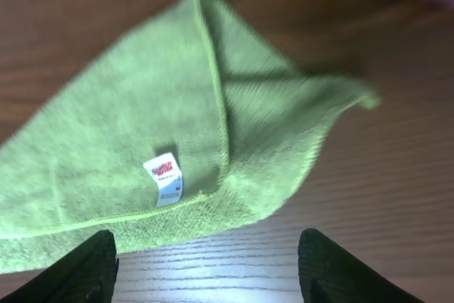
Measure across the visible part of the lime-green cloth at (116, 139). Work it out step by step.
Real size ≈ 15.7 cm
Opposite edges: (66, 87), (206, 234)
Size in pixels = √((206 − 66)² + (234 − 87)²) = 203 px
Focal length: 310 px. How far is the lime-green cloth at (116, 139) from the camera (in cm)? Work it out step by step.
Distance from the camera = focal length × real size / size in pixels = 310 × 15.7 / 203 = 24.0 cm
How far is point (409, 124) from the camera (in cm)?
19.1
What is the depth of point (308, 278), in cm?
8.9
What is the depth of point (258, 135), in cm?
21.2
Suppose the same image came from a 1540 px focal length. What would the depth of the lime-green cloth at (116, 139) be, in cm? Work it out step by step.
Distance from the camera = focal length × real size / size in pixels = 1540 × 15.7 / 203 = 119.1 cm
